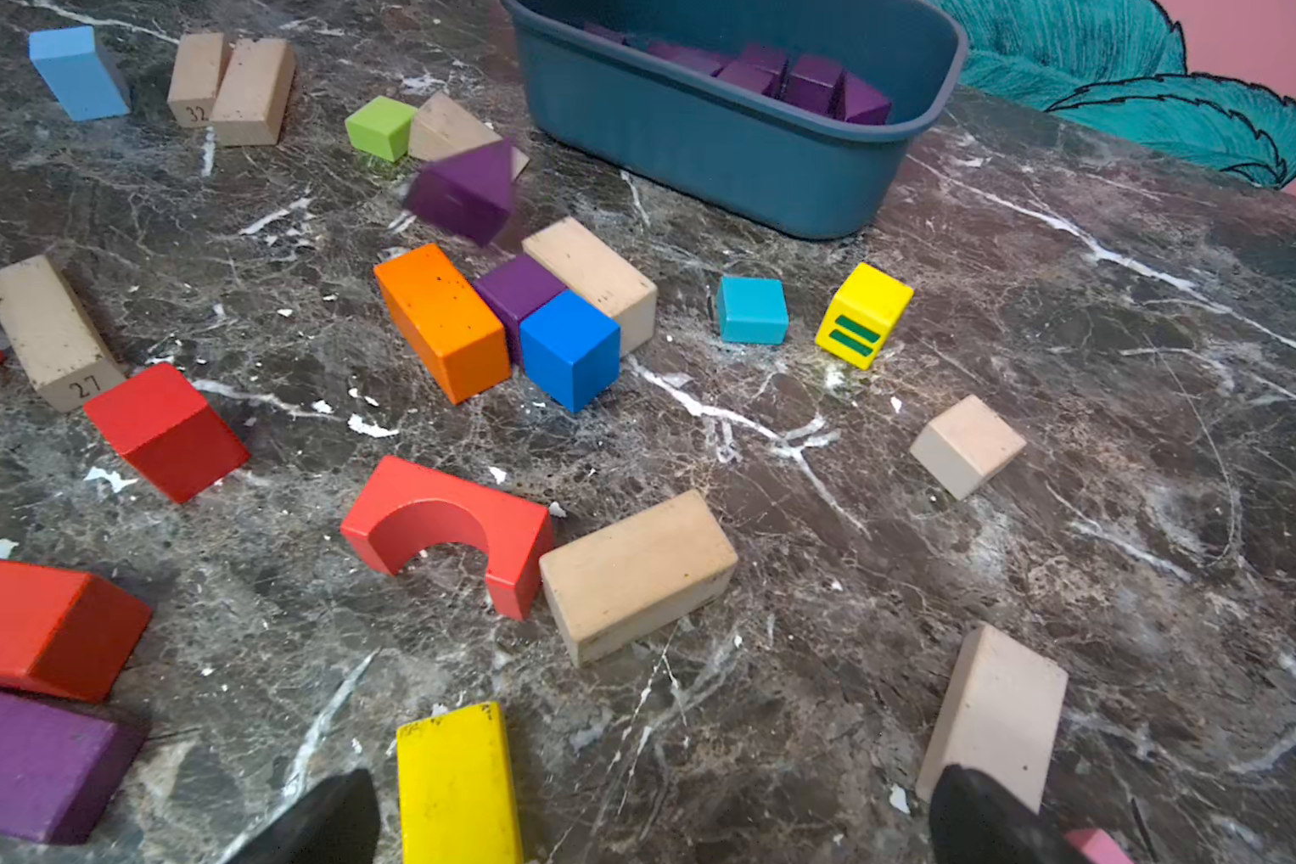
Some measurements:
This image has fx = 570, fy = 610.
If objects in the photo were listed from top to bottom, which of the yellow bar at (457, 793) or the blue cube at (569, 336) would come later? The yellow bar
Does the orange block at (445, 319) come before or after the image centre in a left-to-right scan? Before
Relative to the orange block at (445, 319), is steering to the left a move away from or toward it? Toward
